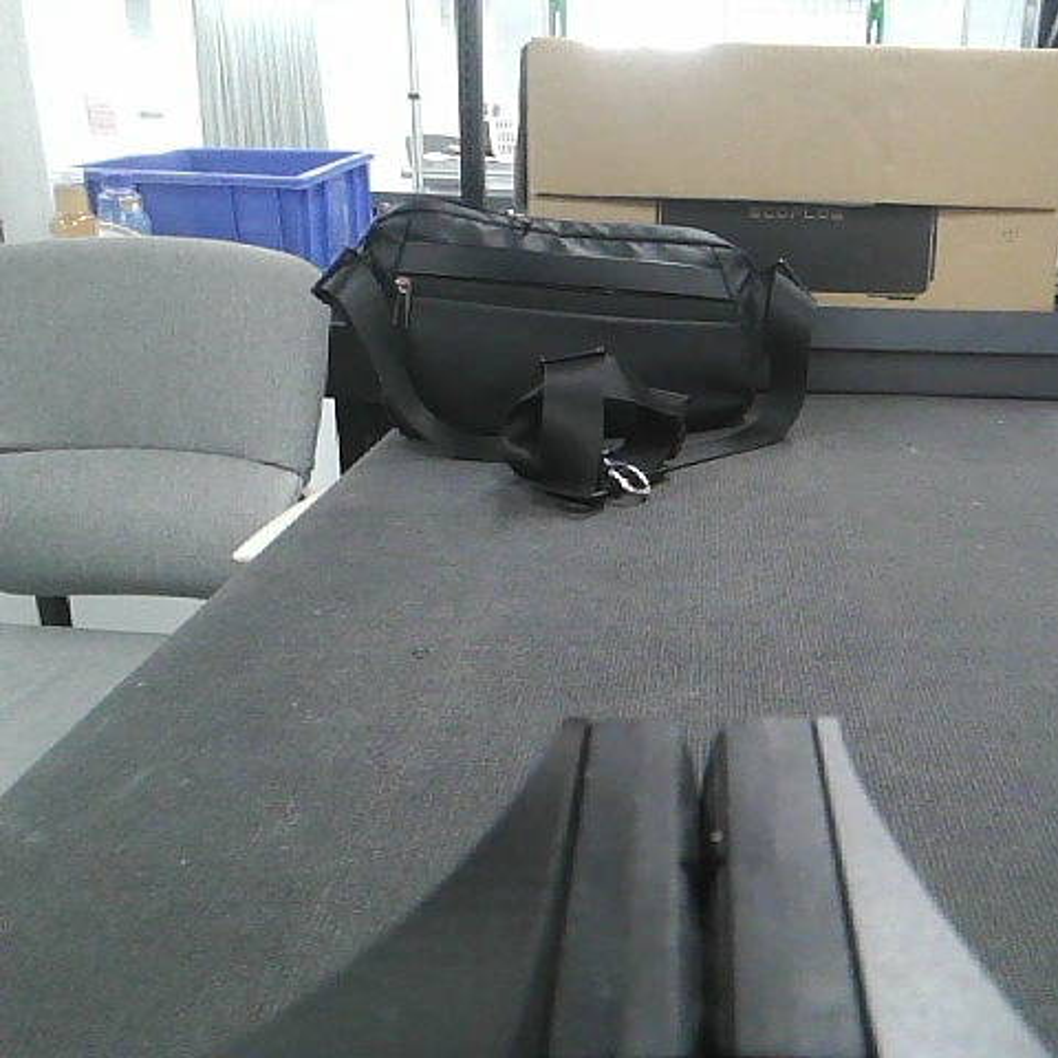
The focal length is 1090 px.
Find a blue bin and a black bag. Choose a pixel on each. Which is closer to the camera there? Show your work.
Blue bin: at (300, 203), depth ≈ 142.1 cm
Black bag: at (525, 340), depth ≈ 77.5 cm
Compare the depths: 77.5 < 142.1
Closer: black bag
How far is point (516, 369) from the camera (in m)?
0.78
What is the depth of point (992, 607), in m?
0.53
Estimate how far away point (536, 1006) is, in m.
0.07
